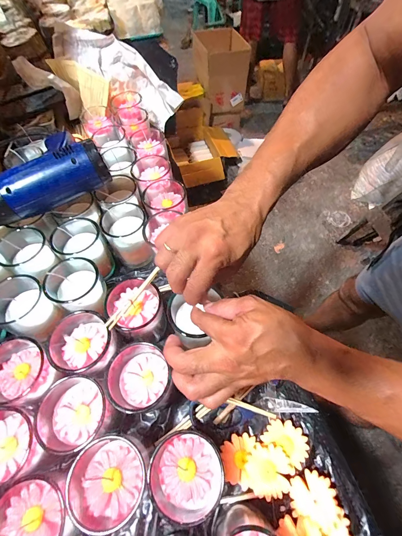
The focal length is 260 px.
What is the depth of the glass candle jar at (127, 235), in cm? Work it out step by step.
Opposite edges: (118, 204), (135, 268)
Real span: about 11.7 cm
Span in pixels = sqrt((135 - 118)^2 + (268 - 204)^2) = 66 px
Depth = focal length * real span / span in pixels = 260 * 11.7 / 66 = 46.1 cm
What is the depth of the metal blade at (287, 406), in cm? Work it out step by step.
Opposite edges: (266, 404), (318, 411)
Real span: about 7.0 cm
Span in pixels = sqrt((318 - 266)^2 + (411 - 404)^2) = 52 px
Depth = focal length * real span / span in pixels = 260 * 7.0 / 52 = 35.0 cm
